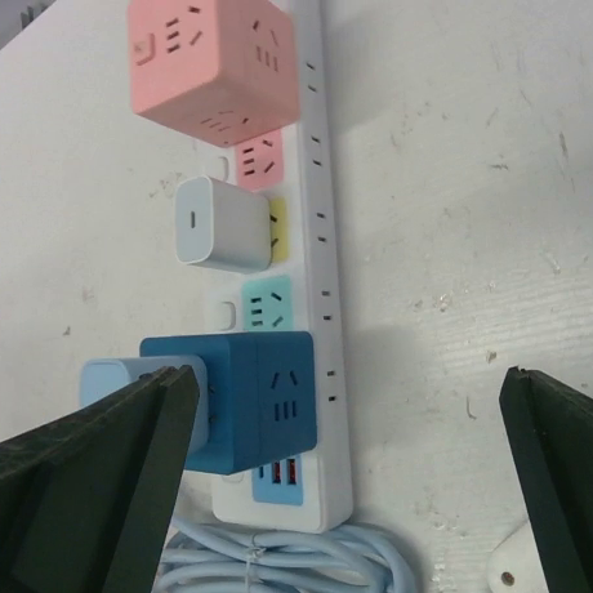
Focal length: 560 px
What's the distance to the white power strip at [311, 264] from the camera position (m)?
0.290 meters.
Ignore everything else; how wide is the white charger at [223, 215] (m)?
0.047 meters.
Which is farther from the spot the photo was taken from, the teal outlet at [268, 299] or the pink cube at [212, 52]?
The teal outlet.
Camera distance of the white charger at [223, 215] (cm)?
27.0 centimeters.
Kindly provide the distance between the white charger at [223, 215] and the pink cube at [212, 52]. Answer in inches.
2.8 inches.
